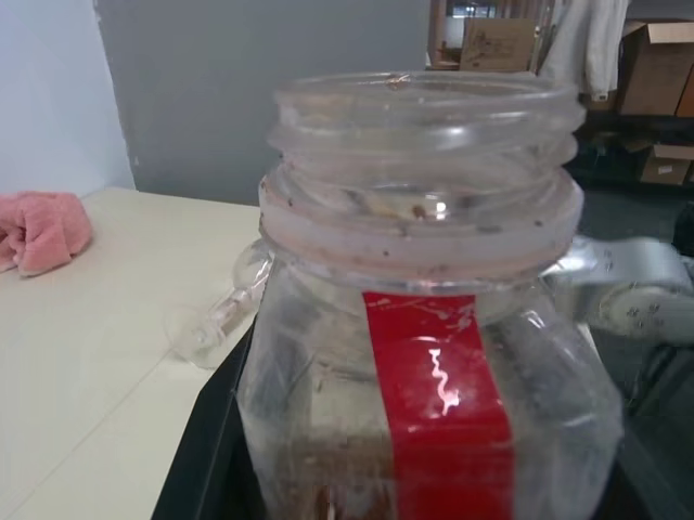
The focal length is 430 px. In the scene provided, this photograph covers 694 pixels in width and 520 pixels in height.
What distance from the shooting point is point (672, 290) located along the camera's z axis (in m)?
0.269

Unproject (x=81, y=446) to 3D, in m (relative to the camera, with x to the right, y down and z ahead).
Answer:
(-0.191, 0.133, 0.302)

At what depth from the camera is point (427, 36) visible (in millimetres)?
593

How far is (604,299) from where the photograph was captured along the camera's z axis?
0.279 metres

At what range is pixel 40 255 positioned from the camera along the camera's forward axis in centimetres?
49.9

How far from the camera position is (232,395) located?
0.067m

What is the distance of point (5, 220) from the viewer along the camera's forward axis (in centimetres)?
49.6

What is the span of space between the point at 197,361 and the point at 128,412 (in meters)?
0.067

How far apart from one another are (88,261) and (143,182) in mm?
341

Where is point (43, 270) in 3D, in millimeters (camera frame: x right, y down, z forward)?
(-367, 11, 509)

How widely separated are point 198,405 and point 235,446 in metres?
0.012

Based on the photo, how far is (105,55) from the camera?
72.7 centimetres

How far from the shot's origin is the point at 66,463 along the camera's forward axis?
11.45 inches

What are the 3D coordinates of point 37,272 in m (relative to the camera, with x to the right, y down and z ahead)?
(-0.372, 0.013, 0.504)

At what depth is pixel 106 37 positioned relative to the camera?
0.710m

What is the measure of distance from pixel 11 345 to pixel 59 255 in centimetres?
15.1

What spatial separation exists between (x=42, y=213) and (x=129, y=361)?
25.6 cm

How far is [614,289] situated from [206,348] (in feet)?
1.077
